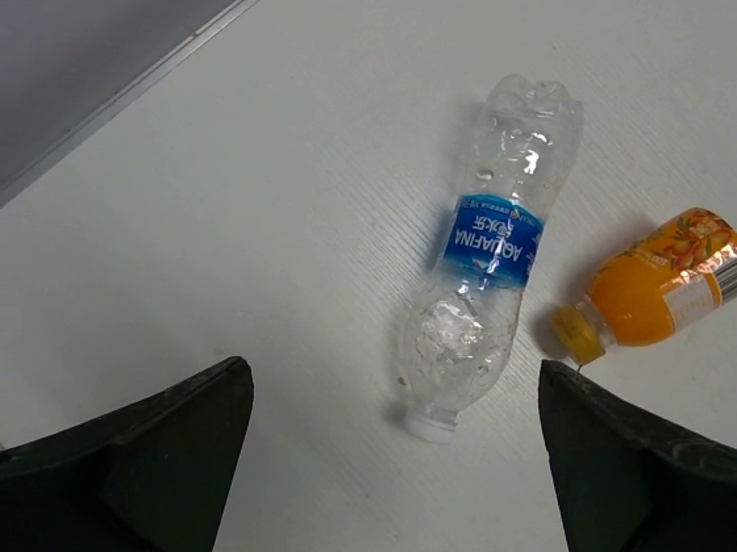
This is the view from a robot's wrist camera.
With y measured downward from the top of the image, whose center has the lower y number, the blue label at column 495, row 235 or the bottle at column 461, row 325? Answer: the blue label
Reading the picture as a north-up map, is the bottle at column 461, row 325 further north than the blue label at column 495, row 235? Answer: no
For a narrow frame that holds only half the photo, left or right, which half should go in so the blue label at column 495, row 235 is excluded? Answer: left
